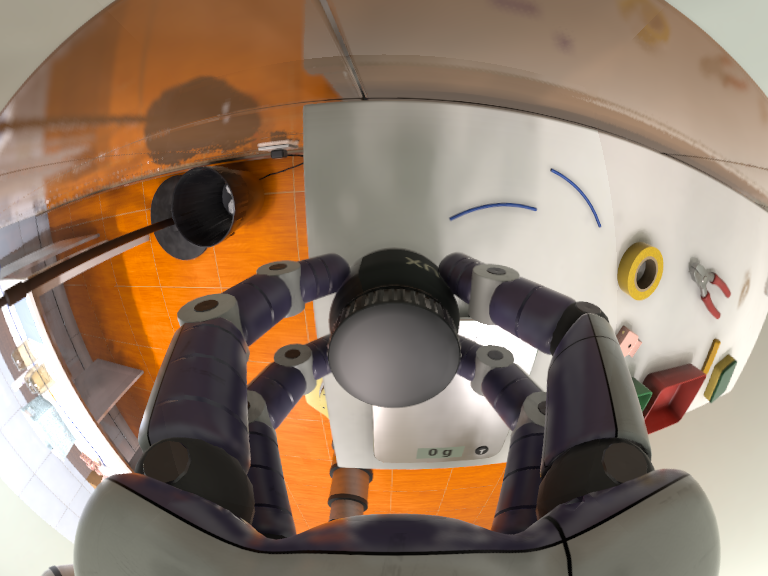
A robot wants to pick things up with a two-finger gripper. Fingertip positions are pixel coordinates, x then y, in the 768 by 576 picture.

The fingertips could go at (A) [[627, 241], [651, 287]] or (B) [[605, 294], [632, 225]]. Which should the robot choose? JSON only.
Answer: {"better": "A", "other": "slips"}

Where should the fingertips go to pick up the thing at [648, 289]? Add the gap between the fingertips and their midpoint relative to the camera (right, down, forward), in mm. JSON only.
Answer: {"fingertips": [[622, 302], [651, 235]], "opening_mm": 83, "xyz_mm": [281, -21, 244]}

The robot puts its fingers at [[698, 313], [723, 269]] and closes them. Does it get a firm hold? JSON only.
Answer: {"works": true}

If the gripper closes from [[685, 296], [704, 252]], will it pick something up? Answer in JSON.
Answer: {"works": false, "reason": "off_balance"}

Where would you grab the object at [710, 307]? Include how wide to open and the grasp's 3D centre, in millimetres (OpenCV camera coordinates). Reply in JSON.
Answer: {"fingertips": [[697, 307], [716, 267]], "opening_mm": 70, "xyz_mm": [476, 0, 249]}

